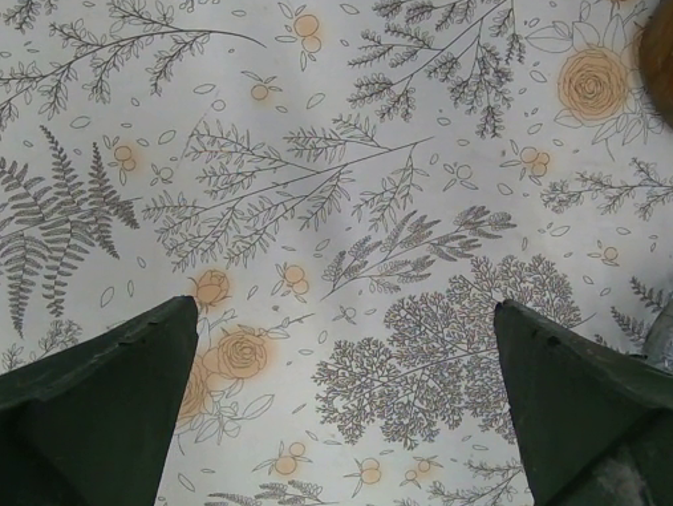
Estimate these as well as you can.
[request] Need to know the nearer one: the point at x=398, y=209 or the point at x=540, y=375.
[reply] the point at x=540, y=375
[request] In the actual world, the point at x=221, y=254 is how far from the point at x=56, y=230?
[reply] 8.7 centimeters
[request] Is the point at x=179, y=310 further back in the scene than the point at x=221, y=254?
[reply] nope
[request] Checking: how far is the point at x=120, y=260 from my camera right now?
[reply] 27.7 centimeters
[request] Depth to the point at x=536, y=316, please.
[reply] 12.4 centimeters
